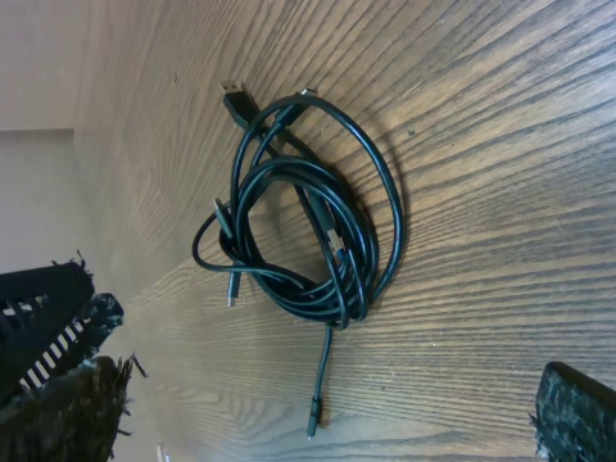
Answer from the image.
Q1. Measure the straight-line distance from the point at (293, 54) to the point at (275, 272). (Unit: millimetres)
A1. 135 mm

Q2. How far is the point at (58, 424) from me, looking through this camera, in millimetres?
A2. 77 mm

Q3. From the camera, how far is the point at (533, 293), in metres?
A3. 0.159 m

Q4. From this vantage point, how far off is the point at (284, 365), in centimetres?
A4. 34.7 cm

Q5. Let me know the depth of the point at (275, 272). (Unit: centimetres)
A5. 27.2 cm

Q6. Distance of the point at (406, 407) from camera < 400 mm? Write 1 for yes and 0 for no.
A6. 1

